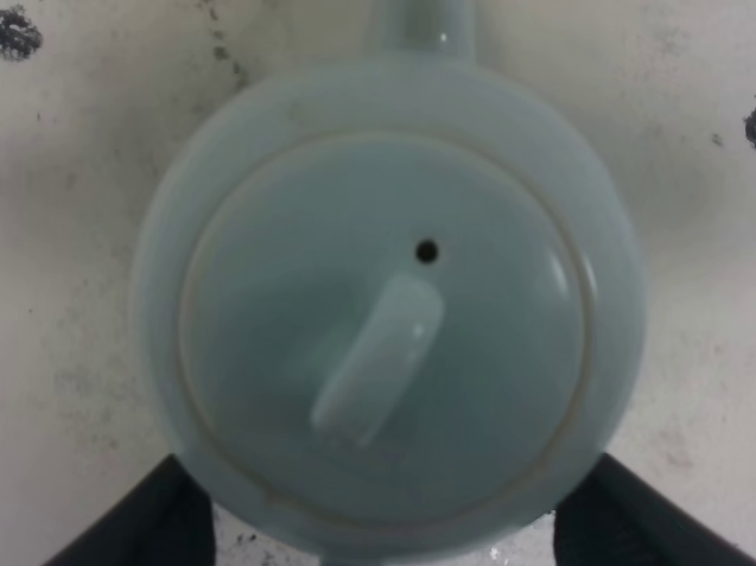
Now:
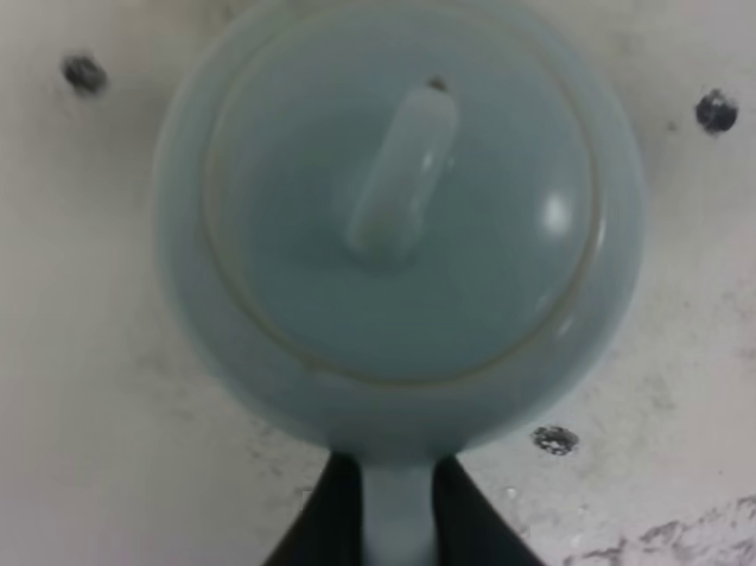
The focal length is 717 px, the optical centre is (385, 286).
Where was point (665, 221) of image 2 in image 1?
[699, 252]
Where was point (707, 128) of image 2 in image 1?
[755, 145]
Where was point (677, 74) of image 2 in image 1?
[727, 79]
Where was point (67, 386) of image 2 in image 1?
out of view
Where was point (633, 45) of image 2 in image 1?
[678, 42]
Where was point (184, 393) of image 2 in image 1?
[121, 420]
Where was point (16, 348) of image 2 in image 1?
out of view
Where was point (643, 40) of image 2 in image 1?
[691, 37]
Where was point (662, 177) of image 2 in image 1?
[701, 200]
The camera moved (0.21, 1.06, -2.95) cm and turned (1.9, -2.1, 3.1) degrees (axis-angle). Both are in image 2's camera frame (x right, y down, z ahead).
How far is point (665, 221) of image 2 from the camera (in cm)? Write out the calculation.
Match in image 1: (699, 252)
Lens distortion: small
Without the rotation = (699, 252) rotated by (-1.9, 2.1, -3.1) degrees = (729, 258)
Shift in x = 729 - 665 = 64 px
Pixels from centre = 729 - 385 = 344 px
Depth = (focal length * move right - pixels from centre * move ahead) / shift = (717 * 0.21 - 344 * (-2.95)) / 64 = (150.57 - (-1014.8)) / 64 = 1165.37 / 64 = 18.2 cm
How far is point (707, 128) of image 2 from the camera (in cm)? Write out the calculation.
Match in image 1: (755, 145)
Lens distortion: small
Without the rotation = (755, 145) rotated by (-1.9, 2.1, -3.1) degrees = (779, 146)
Shift in x = 779 - 707 = 72 px
Pixels from centre = 779 - 385 = 394 px
Depth = (focal length * move right - pixels from centre * move ahead) / shift = (717 * 0.21 - 394 * (-2.95)) / 72 = (150.57 - (-1162.3)) / 72 = 1312.87 / 72 = 18.2 cm
